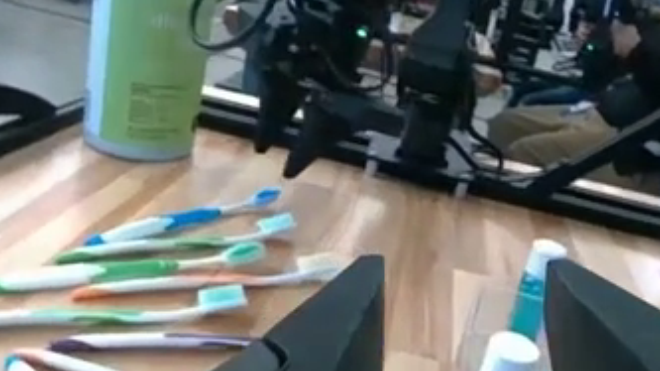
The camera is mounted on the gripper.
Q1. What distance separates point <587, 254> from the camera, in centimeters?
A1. 70.0 centimeters or so.

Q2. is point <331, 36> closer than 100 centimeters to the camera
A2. Yes.

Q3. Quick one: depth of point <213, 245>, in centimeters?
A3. Roughly 58.2 centimeters from the viewpoint.

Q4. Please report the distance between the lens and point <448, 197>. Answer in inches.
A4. The depth is 31.2 inches.

